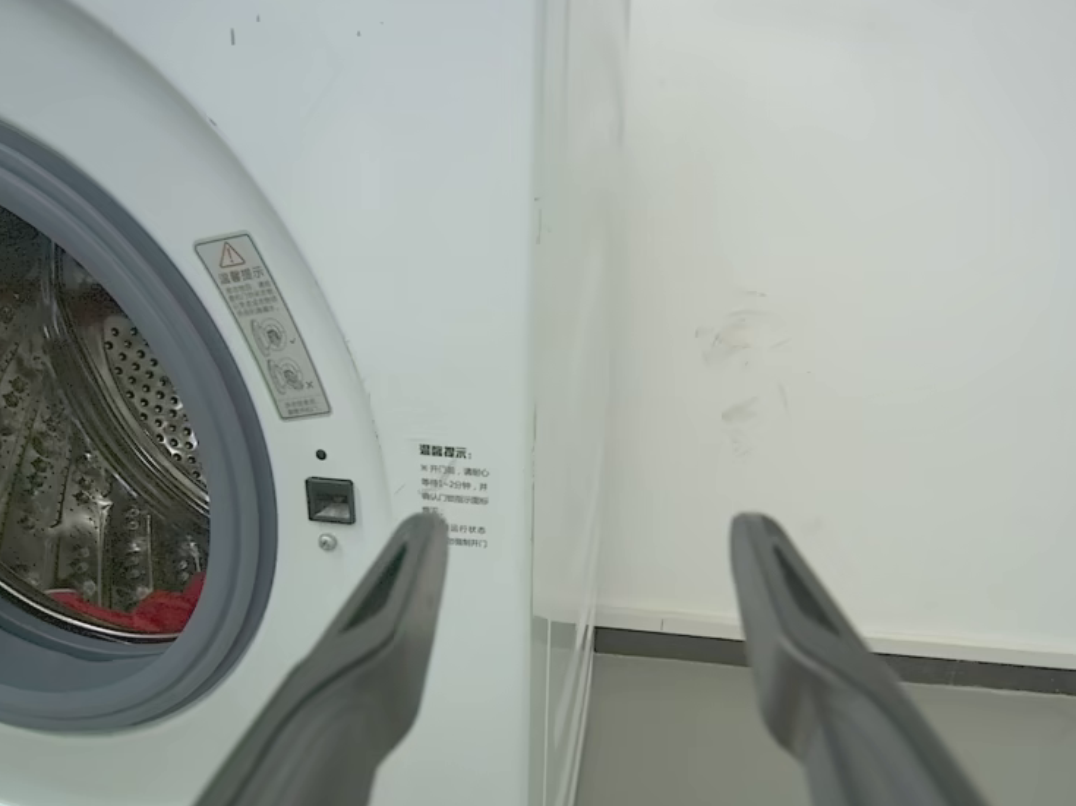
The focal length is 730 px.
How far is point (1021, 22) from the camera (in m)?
0.733
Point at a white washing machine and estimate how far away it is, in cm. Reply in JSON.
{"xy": [129, 250], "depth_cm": 30.6}
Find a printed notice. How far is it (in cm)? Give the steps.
Position in the image: (239, 272)
Opposite edges: (221, 239), (311, 416)
Apparent size = sqrt((311 - 221)^2 + (416 - 239)^2) = 199 px
True size: about 8.2 cm
Depth = focal length * true size / apparent size = 730 * 8.2 / 199 = 30.1 cm
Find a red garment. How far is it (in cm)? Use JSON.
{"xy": [161, 613], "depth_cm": 56.3}
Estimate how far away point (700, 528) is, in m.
0.987
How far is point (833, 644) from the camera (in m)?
0.086
